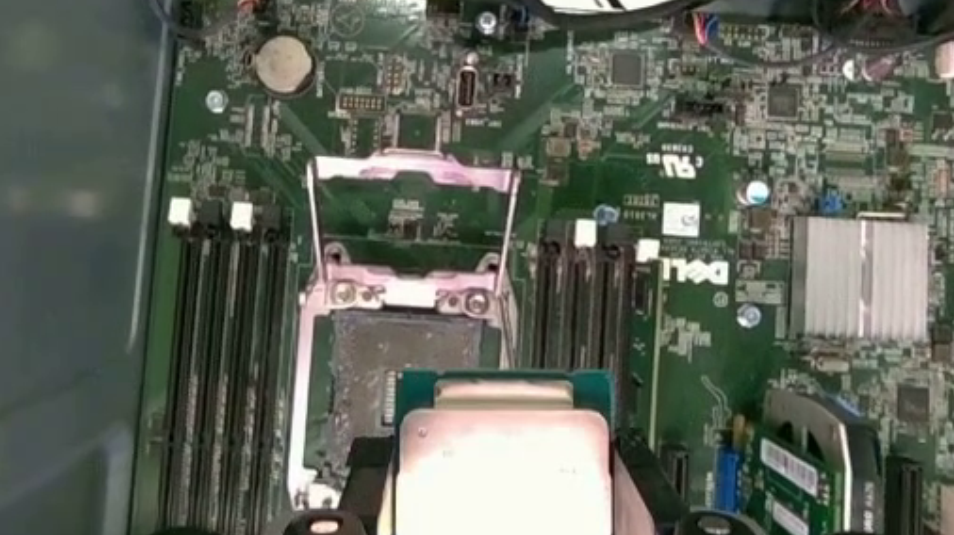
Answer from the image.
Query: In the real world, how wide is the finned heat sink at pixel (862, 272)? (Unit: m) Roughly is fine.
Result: Probably around 0.05 m.
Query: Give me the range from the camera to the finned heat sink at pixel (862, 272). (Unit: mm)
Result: Depth: 257 mm.
